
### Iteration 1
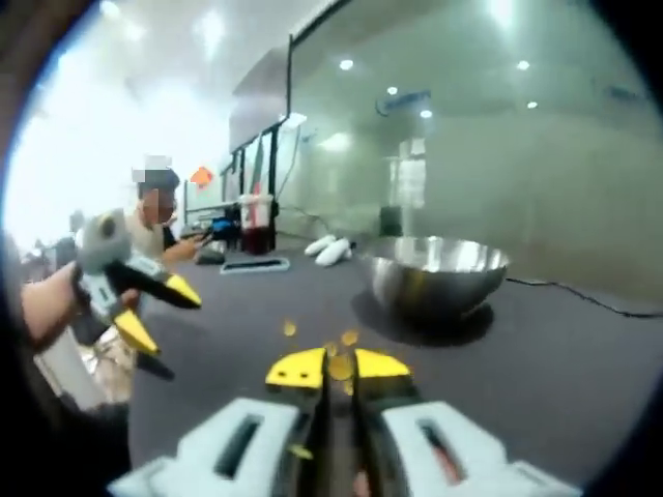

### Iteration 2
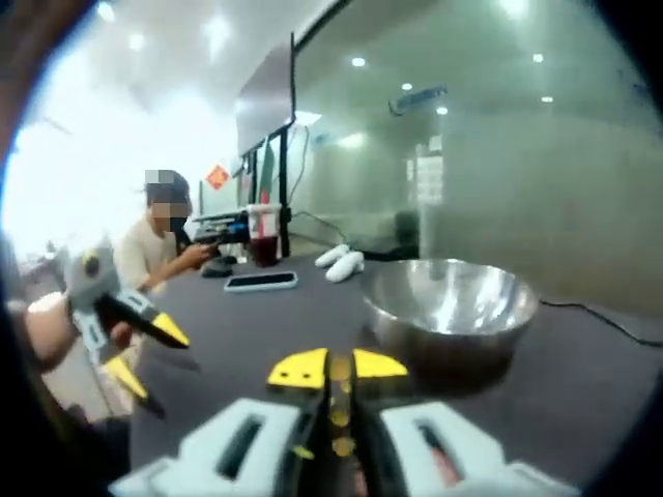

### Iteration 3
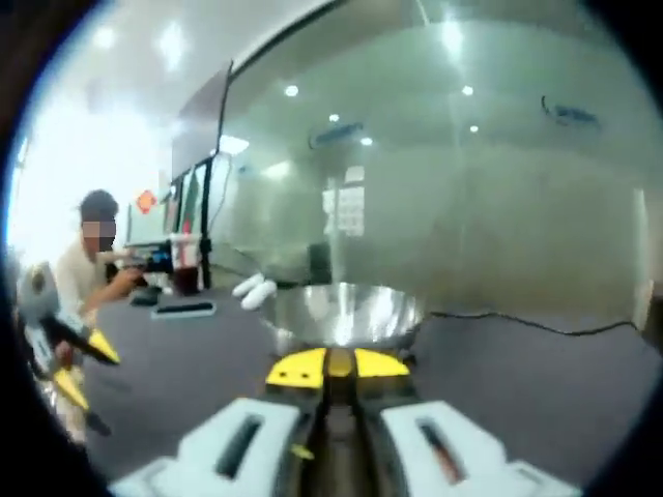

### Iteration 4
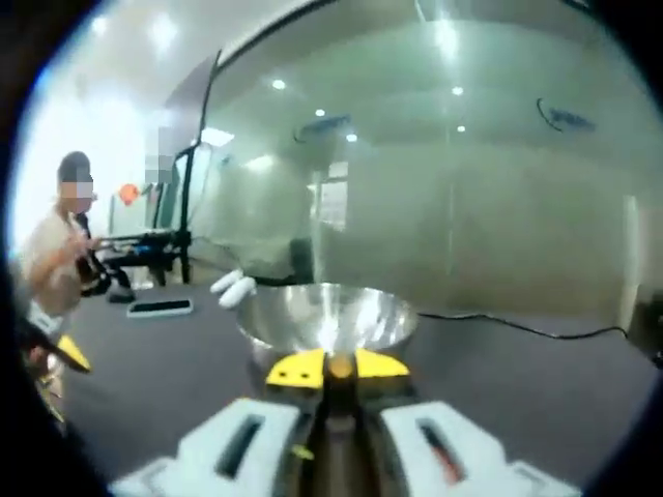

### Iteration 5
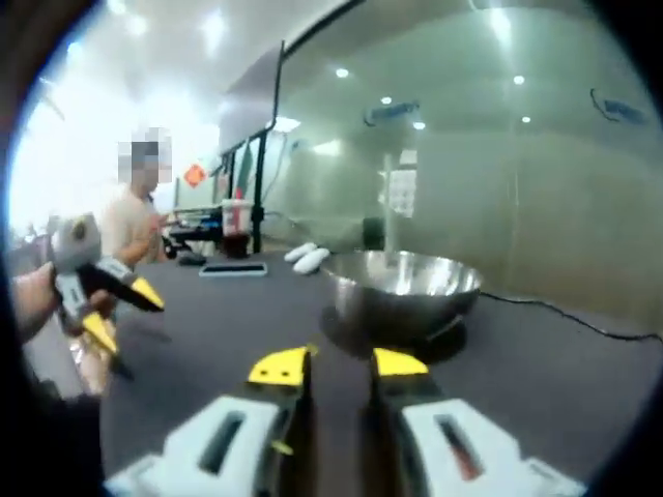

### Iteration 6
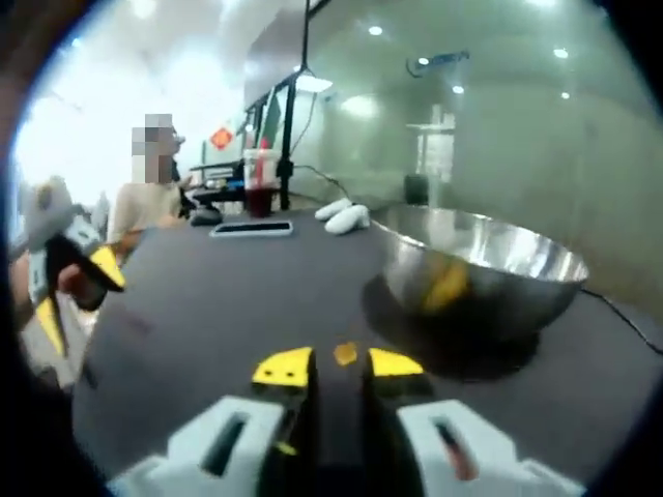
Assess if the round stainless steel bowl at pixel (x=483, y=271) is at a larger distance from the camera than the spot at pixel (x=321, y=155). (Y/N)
N
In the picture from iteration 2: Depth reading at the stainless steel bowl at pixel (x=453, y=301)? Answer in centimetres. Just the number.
25.9
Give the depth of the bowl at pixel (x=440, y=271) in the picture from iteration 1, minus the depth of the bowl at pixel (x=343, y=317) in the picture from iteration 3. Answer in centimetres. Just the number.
-15.3
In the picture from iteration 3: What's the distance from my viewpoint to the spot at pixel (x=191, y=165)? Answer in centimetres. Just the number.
67.3
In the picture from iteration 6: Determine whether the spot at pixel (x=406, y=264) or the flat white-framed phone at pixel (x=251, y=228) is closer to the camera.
spot at pixel (x=406, y=264)
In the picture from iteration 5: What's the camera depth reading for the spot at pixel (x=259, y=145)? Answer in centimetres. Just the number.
85.9
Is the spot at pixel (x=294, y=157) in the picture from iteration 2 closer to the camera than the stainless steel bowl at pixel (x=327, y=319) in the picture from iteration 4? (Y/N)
N
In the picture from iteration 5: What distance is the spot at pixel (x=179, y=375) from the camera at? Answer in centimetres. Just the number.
14.0
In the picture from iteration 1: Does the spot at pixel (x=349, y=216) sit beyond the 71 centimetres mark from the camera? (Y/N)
Y
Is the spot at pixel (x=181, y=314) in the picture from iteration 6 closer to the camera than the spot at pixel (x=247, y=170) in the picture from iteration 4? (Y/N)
Y
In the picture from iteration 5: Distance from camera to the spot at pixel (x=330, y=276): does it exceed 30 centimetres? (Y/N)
N
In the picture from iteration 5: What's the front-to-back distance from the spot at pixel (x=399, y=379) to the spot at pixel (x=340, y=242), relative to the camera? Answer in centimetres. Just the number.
88.2
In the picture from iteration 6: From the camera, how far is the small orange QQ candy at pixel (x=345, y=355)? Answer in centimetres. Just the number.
13.7
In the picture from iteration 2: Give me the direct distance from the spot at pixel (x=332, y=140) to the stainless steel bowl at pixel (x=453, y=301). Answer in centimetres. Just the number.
101.3
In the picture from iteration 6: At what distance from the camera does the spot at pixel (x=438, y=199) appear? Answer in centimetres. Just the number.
60.5
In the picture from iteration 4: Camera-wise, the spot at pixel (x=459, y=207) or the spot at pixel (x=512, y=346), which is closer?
spot at pixel (x=512, y=346)
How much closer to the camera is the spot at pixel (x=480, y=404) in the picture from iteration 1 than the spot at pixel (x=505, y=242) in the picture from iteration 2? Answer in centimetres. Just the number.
33.8
